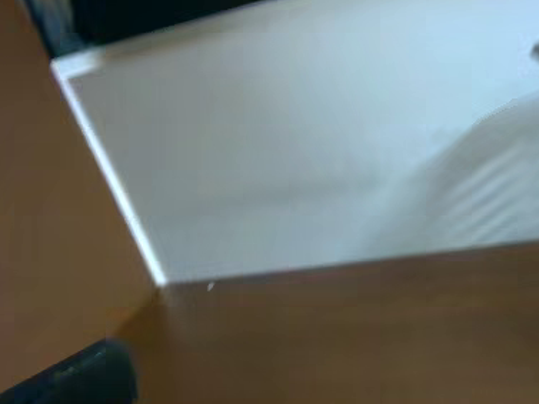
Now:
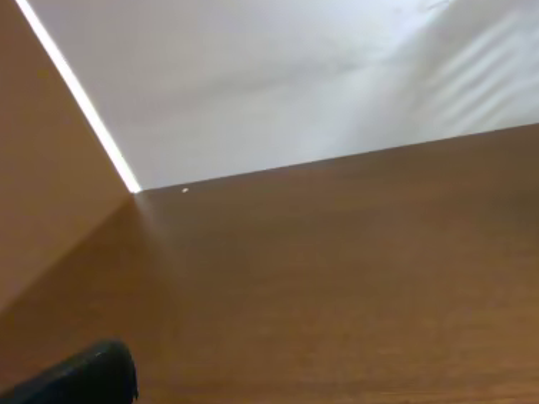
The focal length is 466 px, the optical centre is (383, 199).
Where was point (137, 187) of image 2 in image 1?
[164, 280]
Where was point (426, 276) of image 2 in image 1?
[442, 400]
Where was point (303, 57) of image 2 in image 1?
[328, 174]
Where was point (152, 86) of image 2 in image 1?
[188, 192]
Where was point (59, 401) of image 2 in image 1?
on the gripper
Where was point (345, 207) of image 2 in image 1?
[364, 318]
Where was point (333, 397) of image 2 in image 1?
out of view
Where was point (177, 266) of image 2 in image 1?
[206, 371]
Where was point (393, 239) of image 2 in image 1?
[410, 357]
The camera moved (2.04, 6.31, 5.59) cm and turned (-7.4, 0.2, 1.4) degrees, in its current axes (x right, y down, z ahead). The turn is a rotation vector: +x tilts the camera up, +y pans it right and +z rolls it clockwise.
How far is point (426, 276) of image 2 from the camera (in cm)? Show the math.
In image 1: (442, 400)
Lens distortion: small
With the camera's turn undone = (442, 400) rotated by (7.4, -0.2, -1.4) degrees = (442, 331)
Disparity in y = 331 - 276 = 55 px
Pixels from centre = 331 - 199 = 132 px
Depth = (focal length × move down - pixels from centre × move ahead) / disparity = (466 × 6.31 - 132 × 5.59) / 55 = (2940.46 - 737.88) / 55 = 2202.58 / 55 = 40.0 cm
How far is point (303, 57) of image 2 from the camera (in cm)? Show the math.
In image 1: (328, 174)
Lens distortion: small
With the camera's turn undone = (328, 174) rotated by (7.4, -0.2, -1.4) degrees = (324, 114)
Disparity in y = 114 - 57 = 57 px
Pixels from centre = 114 - 199 = -85 px
Depth = (focal length × move down - pixels from centre × move ahead) / disparity = (466 × 6.31 - (-85) × 5.59) / 57 = (2940.46 - (-475.15)) / 57 = 3415.61 / 57 = 59.9 cm
